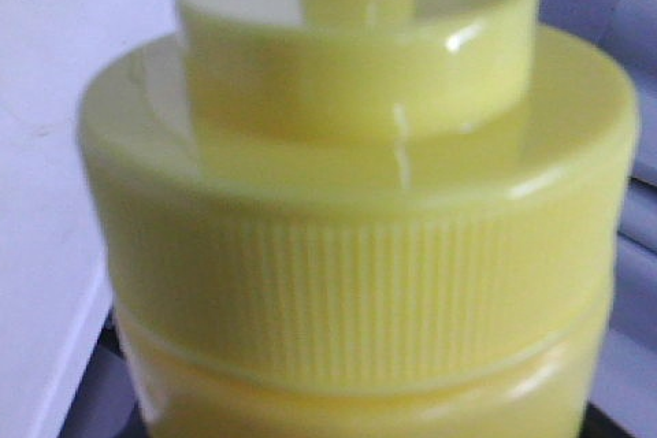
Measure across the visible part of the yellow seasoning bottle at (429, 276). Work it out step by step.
Physical span: about 5.4 cm
Edges: (111, 276), (611, 276)
Span in the image = 611 - 111 = 500 px
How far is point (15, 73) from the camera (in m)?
0.241
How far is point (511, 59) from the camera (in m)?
0.068
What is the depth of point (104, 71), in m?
0.076
